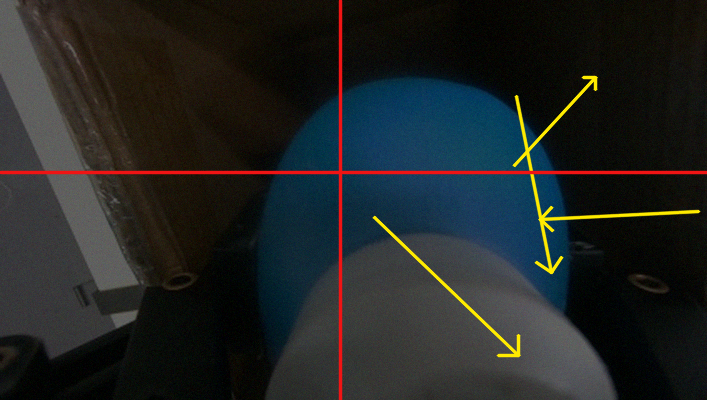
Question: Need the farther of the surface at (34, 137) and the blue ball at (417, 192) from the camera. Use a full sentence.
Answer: Given the surface at (34, 137) and the blue ball at (417, 192), the farther one from the lens is the surface at (34, 137).

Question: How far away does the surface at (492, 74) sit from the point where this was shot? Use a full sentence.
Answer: Looking through the camera, the surface at (492, 74) is about 15.4 cm away.

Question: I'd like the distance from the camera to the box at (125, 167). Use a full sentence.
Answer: In camera coordinates, the box at (125, 167) has a depth of 6.2 cm.

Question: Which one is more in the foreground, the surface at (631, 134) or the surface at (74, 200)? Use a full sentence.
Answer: When the surface at (631, 134) and the surface at (74, 200) are compared by distance to the camera, the closer is the surface at (631, 134).

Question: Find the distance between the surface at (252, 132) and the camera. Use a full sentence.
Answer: The image puts the surface at (252, 132) at a depth of 11.8 cm.

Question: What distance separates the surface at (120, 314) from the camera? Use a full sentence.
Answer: Looking through the camera, the surface at (120, 314) is about 29.3 cm away.

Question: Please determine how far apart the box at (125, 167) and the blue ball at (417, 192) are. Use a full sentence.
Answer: The 3D distance between the box at (125, 167) and the blue ball at (417, 192) comes to 5.2 cm.

